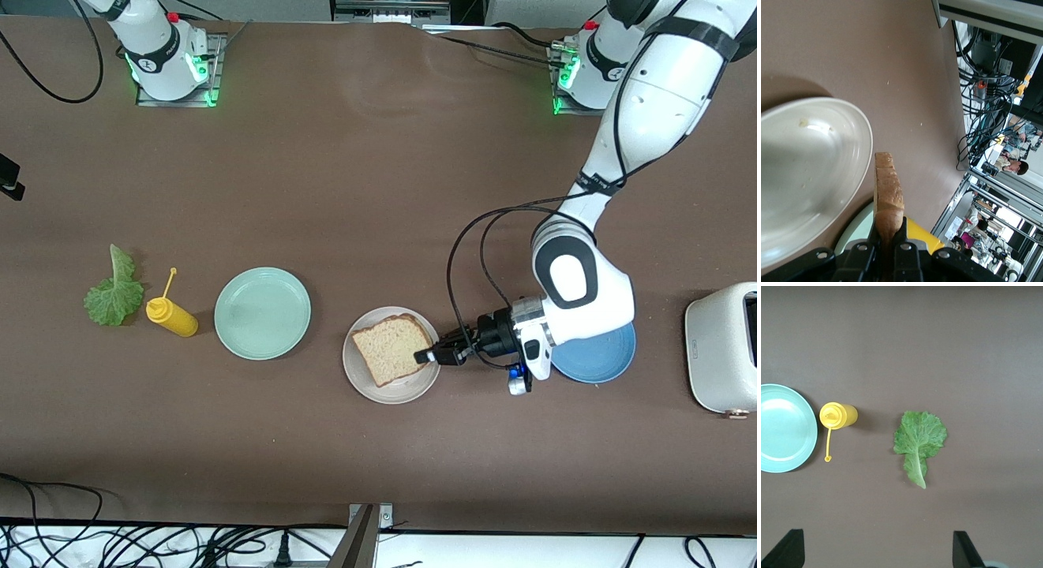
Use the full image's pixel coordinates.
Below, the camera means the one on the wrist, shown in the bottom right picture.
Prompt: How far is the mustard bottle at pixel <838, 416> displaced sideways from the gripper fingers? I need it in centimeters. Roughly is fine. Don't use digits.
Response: nine centimetres to the left

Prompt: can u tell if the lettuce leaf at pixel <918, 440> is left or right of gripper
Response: right

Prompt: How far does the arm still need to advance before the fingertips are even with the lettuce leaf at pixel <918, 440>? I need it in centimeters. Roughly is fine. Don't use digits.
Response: forty-one centimetres

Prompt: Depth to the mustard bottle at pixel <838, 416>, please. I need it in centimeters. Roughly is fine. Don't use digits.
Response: forty-three centimetres

